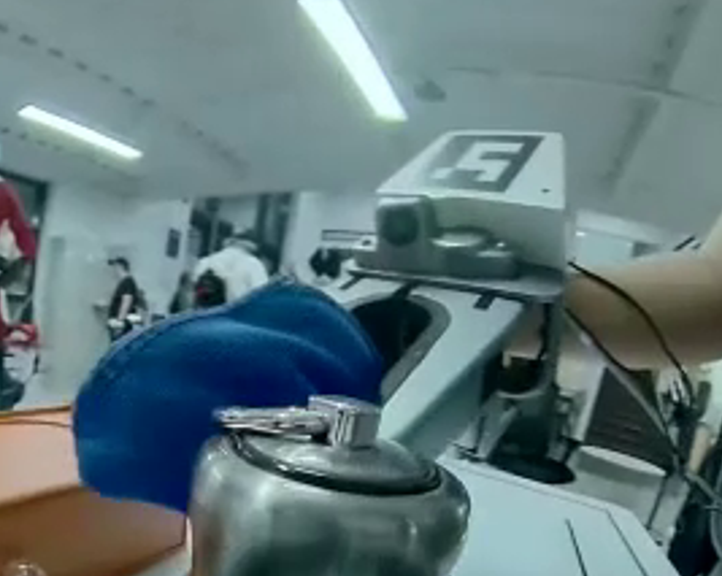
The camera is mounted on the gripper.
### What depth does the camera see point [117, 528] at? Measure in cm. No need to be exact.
The camera sees point [117, 528] at a depth of 17 cm.

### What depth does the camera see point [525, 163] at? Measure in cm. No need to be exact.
The camera sees point [525, 163] at a depth of 20 cm.

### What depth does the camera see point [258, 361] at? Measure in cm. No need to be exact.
The camera sees point [258, 361] at a depth of 10 cm.

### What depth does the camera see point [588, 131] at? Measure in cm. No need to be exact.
The camera sees point [588, 131] at a depth of 316 cm.

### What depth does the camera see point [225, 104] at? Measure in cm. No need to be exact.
The camera sees point [225, 104] at a depth of 360 cm.

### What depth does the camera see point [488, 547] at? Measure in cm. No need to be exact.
The camera sees point [488, 547] at a depth of 33 cm.

